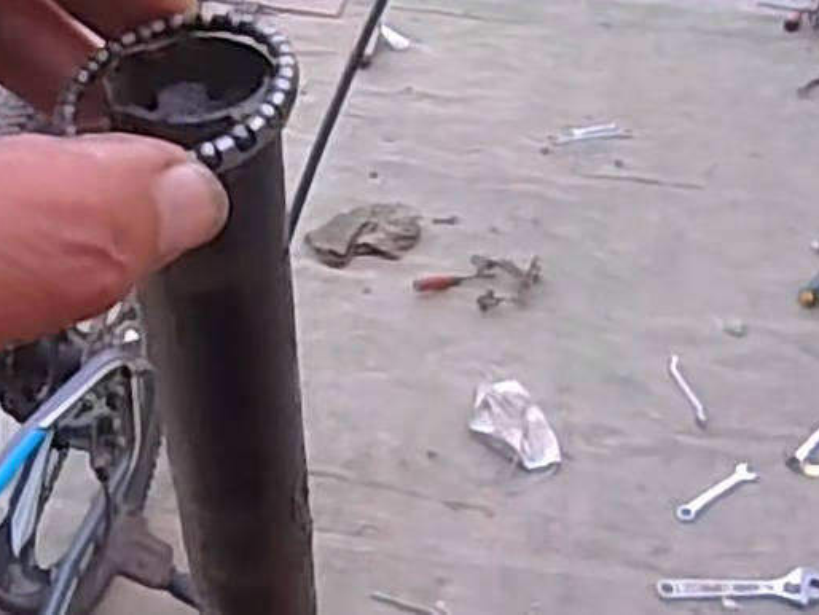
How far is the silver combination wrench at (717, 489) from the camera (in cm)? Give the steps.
Edge pixels: (676, 518), (753, 468)
Real span across the line of sight ≈ 11.4 cm
Apparent span = √((753 - 676)² + (518 - 468)²) = 92 px
Focal length ≈ 1110 px
Depth = focal length · real span / apparent span = 1110 · 11.4 / 92 = 137.5 cm
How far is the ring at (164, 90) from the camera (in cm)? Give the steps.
Edge pixels: (62, 94), (297, 93)
Real span across the line of sight ≈ 3.8 cm
Apparent span = √((297 - 62)² + (94 - 93)²) = 235 px
Depth = focal length · real span / apparent span = 1110 · 3.8 / 235 = 17.9 cm
